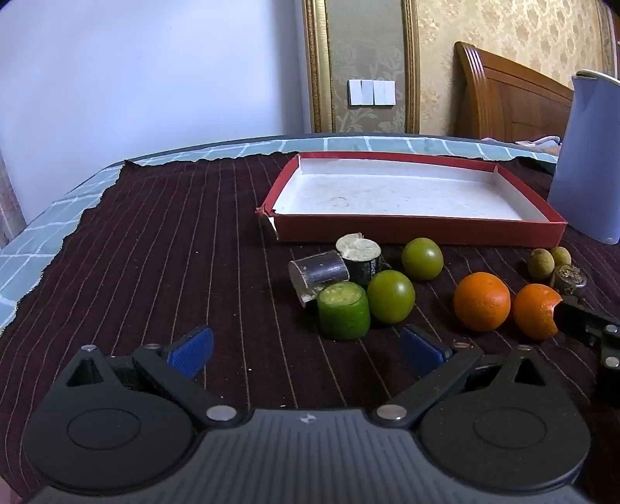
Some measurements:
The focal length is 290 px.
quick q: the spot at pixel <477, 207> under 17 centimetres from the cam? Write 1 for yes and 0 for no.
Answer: 0
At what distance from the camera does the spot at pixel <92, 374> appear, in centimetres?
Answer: The camera is 7.3 centimetres from the spot at pixel <92, 374>.
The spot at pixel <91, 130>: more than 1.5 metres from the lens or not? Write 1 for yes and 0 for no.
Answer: 0
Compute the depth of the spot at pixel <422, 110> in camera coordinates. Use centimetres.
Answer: 97.2 centimetres or so.
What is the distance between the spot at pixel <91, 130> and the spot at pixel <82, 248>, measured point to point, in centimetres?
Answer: Close to 79.0 centimetres.
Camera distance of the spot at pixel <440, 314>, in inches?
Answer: Depth: 7.4 inches.
